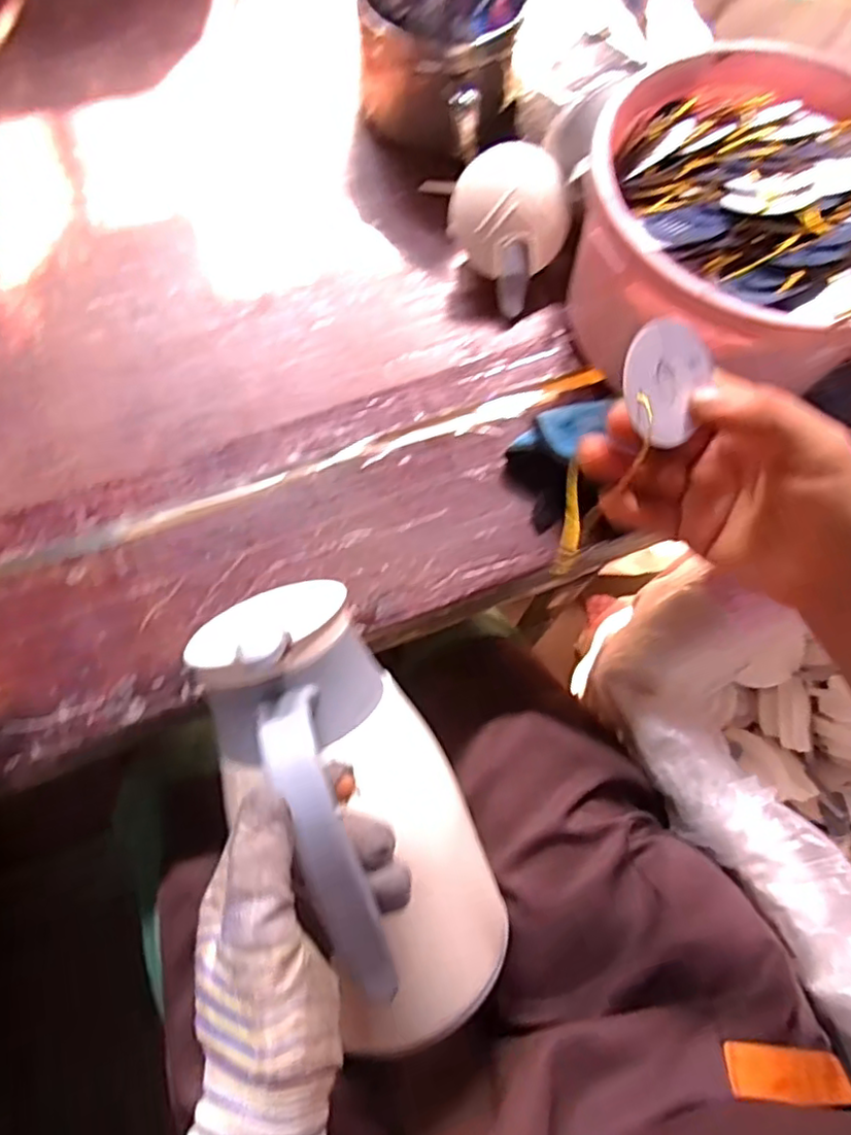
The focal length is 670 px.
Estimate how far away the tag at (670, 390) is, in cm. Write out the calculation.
Opposite edges: (668, 317), (668, 450)
Actual span ≈ 5.5 cm
Span in the image = 450 − 317 = 133 px
Distance from the camera = focal length × actual span / span in the image = 670 × 5.5 / 133 = 27.7 cm
